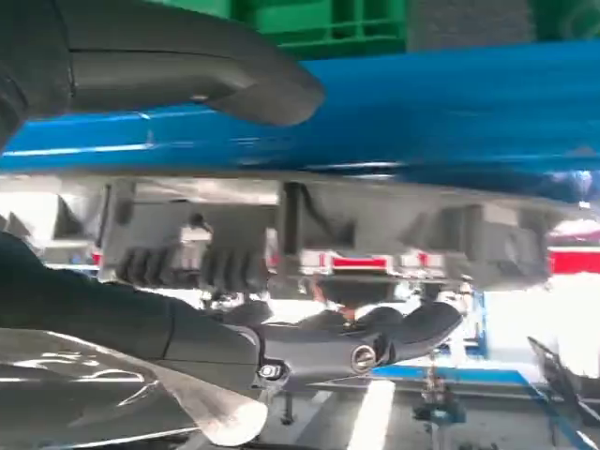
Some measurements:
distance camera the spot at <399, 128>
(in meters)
0.168
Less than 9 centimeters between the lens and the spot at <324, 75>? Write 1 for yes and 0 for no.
0
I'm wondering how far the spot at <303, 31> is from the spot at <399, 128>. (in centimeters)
12.2
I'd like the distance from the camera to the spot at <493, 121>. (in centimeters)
16.2
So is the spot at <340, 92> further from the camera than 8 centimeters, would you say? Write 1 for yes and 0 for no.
1
